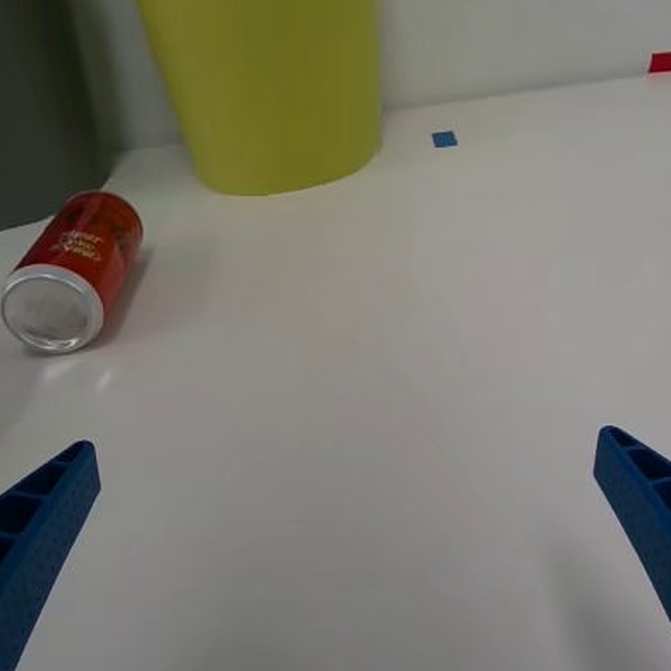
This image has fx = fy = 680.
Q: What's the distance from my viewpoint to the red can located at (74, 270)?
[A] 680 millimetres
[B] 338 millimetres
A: B
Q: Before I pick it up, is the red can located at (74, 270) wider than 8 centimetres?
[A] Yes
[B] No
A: B
